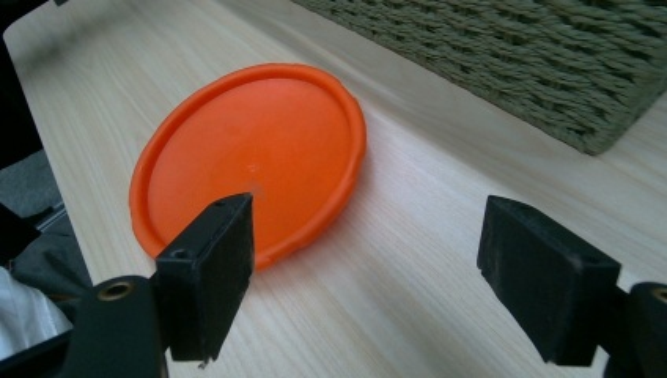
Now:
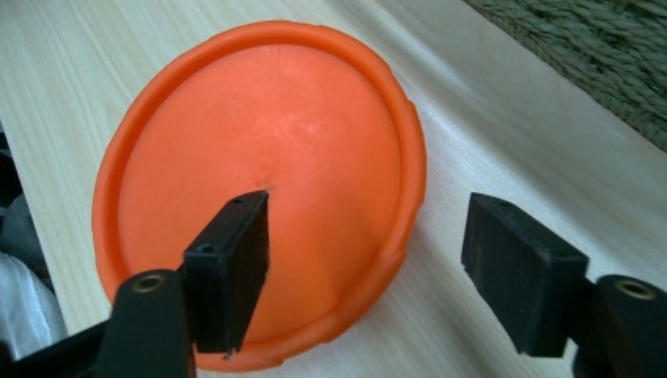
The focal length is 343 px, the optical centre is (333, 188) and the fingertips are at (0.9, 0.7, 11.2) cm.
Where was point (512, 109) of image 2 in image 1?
[423, 104]
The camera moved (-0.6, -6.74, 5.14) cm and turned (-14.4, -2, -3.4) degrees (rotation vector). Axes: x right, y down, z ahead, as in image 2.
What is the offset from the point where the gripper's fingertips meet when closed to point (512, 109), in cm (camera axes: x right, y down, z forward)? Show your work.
In image 1: (423, 104)
Lens distortion: small
With the camera's turn undone = (423, 104) rotated by (14.4, 2, 3.4) degrees = (454, 10)
Parallax in y = 10 - 109 = -99 px
Pixels from centre = 10 - 188 = -178 px
Depth = (focal length * move down - pixels from centre * move ahead) / parallax = (343 * (-6.74) - (-178) * 5.14) / (-99) = (-2311.82 - (-914.92)) / (-99) = -1396.9 / (-99) = 14.1 cm
Right of the camera = (x - centre x) * depth / focal length = (512 - 333) * 14.1 / 343 = 7.4 cm
Down from the camera = (y - centre y) * depth / focal length = (109 - 188) * 14.1 / 343 = -3.2 cm
From the fingertips = (right, down, depth) - fingertips = (7.4, -3.2, 14.1) - (0.9, 0.7, 11.2) = (6.5, -3.9, 2.9) cm
Between the fingers? no
